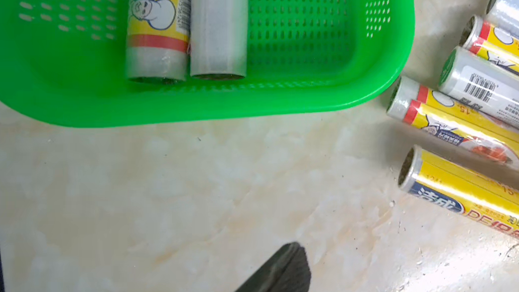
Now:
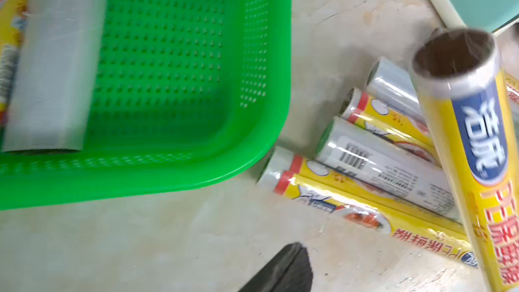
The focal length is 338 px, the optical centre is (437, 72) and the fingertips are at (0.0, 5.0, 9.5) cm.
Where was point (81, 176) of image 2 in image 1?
[246, 96]
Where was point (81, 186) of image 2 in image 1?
[246, 104]
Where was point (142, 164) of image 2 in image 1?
[291, 88]
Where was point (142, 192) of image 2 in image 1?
[292, 112]
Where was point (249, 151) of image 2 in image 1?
[378, 78]
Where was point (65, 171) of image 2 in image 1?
[235, 92]
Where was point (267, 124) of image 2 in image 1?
[393, 53]
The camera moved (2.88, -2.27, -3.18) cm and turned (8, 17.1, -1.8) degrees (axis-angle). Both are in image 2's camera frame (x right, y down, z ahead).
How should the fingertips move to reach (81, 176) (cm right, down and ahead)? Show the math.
In image 1: (246, 96)
Lens distortion: small, but non-square pixels can throw off triangulation
Depth: about 20.9 cm
Right of the camera: about -22.1 cm
Down from the camera: about 6.1 cm
From the fingertips = (right, down, depth) - fingertips = (-22.1, 6.1, 20.9) - (0.0, 5.0, 9.5) = (-22.1, 1.1, 11.4) cm
Would the fingertips close on that exact spot? no
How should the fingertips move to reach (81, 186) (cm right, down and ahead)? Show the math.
In image 1: (246, 104)
Lens distortion: small, but non-square pixels can throw off triangulation
Depth: about 20.6 cm
Right of the camera: about -21.8 cm
Down from the camera: about 6.5 cm
From the fingertips = (right, down, depth) - fingertips = (-21.8, 6.5, 20.6) - (0.0, 5.0, 9.5) = (-21.8, 1.5, 11.1) cm
Would the fingertips close on that exact spot? no
